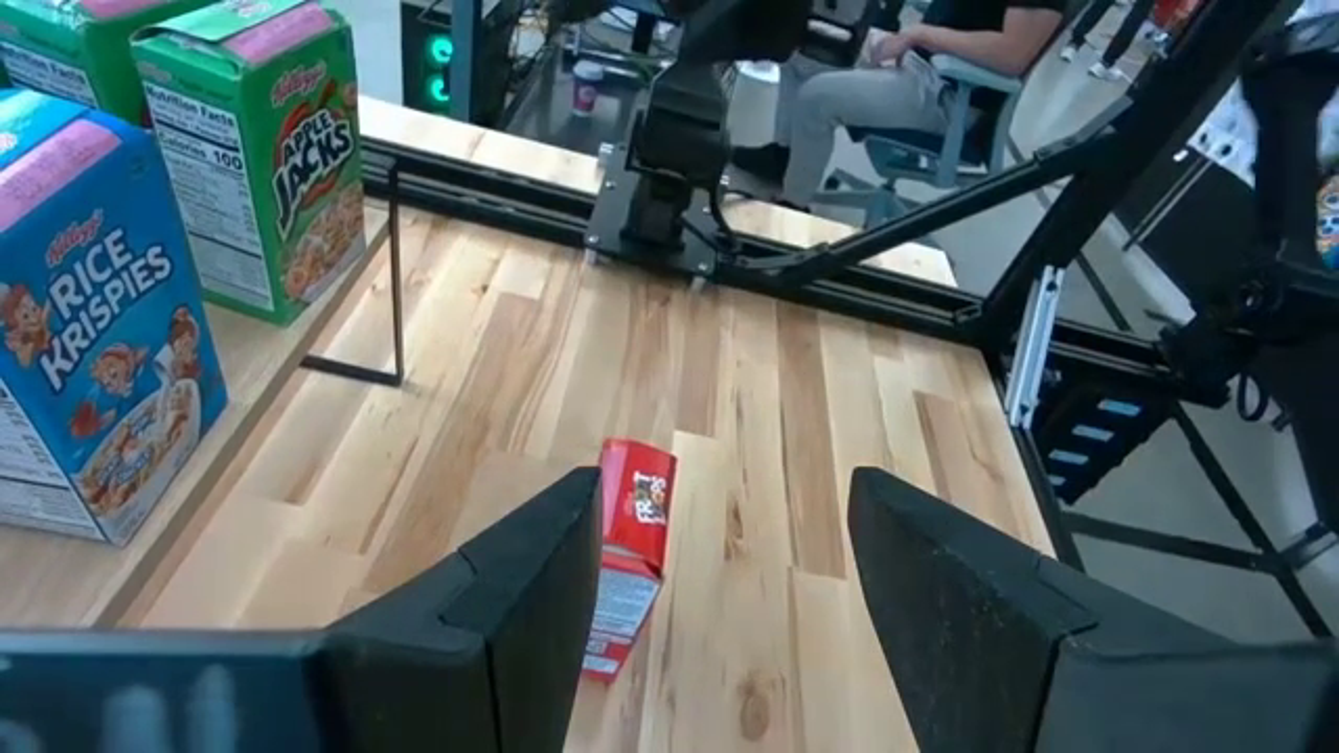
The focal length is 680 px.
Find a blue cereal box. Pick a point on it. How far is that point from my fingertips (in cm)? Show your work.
Where the fingertips would meet: pixel (736, 500), depth ≈ 11.0 cm
Blue cereal box: pixel (114, 396), depth ≈ 20.8 cm
Forward = object depth - fingertip depth = 20.8 - 11.0 = 9.8 cm
Right of the fingertips ≈ -18.4 cm
Down from the fingertips ≈ -1.5 cm
Distance = √(forward² + right² + down²) = √(9.8² + (-18.4)² + (-1.5)²) = 20.9 cm
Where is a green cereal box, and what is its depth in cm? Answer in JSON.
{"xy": [67, 61], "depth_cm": 23.8}
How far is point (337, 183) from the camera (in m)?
0.318
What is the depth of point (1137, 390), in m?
0.723
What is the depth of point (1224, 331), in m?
0.687
